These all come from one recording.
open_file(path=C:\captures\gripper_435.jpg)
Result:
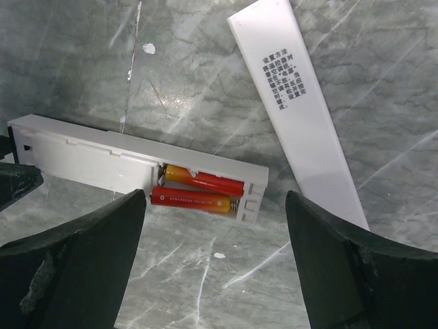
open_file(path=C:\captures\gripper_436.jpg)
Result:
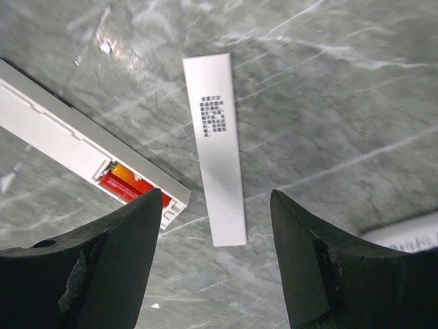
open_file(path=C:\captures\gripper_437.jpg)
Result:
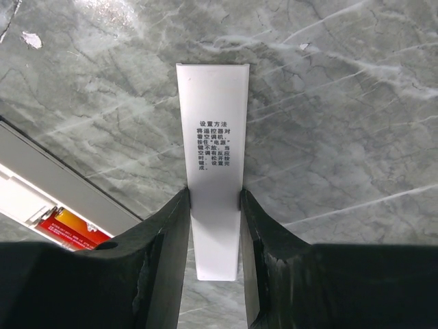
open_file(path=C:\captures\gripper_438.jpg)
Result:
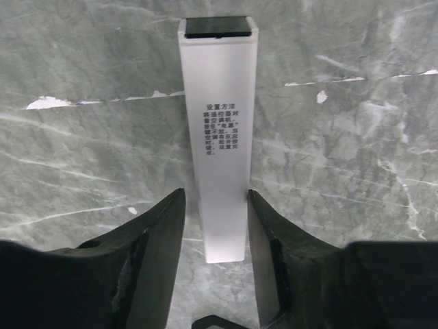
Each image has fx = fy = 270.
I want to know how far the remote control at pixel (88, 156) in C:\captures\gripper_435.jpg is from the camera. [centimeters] Around 15 centimeters.
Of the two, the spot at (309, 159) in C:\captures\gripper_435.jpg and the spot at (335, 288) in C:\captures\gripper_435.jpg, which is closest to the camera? Going with the spot at (335, 288) in C:\captures\gripper_435.jpg.
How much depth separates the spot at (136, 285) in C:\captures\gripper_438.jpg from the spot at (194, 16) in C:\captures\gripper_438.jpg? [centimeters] About 4 centimeters.
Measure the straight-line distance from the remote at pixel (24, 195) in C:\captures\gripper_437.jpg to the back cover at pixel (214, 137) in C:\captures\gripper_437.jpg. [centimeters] Around 9 centimeters, point to point.
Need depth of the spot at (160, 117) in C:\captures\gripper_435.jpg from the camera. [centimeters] Looks like 16 centimeters.
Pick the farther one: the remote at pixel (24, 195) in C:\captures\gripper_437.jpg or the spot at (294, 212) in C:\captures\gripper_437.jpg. The spot at (294, 212) in C:\captures\gripper_437.jpg is deeper.
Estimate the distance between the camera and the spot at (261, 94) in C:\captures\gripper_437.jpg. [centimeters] Roughly 12 centimeters from the viewpoint.
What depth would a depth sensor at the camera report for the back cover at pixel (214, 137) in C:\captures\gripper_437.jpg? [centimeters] Close to 12 centimeters.
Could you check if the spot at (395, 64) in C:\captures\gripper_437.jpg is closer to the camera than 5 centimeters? No.
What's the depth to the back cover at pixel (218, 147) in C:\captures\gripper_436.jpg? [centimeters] Depth: 19 centimeters.
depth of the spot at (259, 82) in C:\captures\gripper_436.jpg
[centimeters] Somewhere near 17 centimeters.
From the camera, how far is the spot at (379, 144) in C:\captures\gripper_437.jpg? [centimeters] Roughly 13 centimeters from the viewpoint.
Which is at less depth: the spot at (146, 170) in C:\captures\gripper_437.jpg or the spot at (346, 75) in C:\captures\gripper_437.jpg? The spot at (346, 75) in C:\captures\gripper_437.jpg, it seems.
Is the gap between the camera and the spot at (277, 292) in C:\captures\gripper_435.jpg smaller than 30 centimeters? Yes.
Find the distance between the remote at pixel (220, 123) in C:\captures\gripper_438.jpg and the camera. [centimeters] 12 centimeters, roughly.
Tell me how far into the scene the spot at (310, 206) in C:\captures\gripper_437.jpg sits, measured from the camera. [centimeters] I'd say 16 centimeters.
